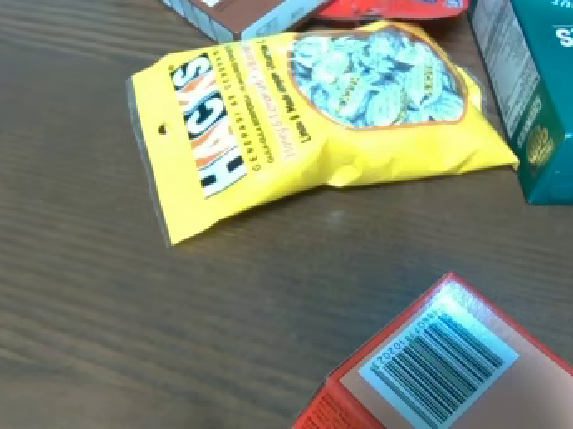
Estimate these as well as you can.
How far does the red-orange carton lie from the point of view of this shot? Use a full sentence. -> Measured from the camera, the red-orange carton is 0.154 meters away.
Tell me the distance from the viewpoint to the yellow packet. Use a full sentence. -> The camera is separated from the yellow packet by 0.238 meters.
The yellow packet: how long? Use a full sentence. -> Tip to tip, the yellow packet measures about 0.162 meters.
